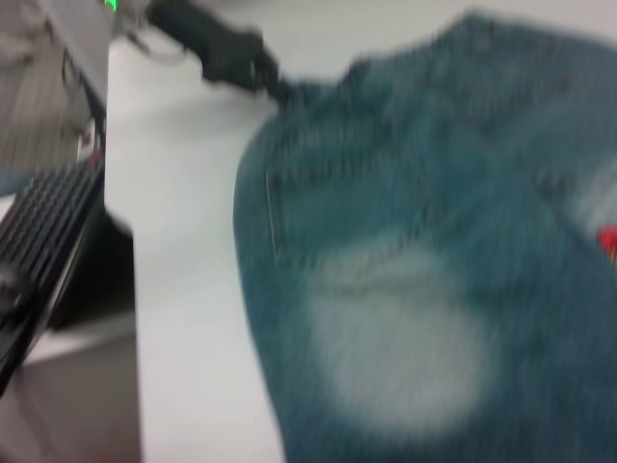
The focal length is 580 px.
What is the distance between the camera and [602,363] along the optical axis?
0.990ft

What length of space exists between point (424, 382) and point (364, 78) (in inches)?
13.66

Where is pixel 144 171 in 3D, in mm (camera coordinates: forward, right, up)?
(542, -158, 57)

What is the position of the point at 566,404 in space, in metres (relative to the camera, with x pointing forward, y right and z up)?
(0.291, 0.124, -0.085)

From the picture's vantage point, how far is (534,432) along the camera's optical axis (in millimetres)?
285

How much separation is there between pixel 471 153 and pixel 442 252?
0.323 ft

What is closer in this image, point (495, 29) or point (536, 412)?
point (536, 412)

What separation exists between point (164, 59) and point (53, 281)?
0.36 m

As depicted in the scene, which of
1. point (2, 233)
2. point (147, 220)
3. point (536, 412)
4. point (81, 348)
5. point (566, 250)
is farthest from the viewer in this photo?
point (2, 233)

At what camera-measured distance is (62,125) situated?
230.8cm

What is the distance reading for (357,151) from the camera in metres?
0.48

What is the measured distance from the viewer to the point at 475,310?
0.34 m

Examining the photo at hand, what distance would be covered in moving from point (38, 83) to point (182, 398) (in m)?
2.73

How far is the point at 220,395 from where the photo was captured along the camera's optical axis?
343mm

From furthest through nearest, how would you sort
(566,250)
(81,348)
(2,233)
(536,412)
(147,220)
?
(2,233) > (81,348) > (147,220) > (566,250) > (536,412)

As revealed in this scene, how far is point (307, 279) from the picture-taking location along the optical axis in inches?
15.46

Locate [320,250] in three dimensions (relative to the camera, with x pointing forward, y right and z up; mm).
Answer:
(407, 4, -12)

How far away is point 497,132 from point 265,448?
0.971 ft

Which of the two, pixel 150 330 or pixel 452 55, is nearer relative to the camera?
pixel 150 330

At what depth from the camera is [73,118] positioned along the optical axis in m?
2.34

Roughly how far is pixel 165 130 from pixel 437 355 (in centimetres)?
38.3

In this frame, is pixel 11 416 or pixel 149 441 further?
pixel 11 416

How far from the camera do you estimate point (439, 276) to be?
36.7 centimetres
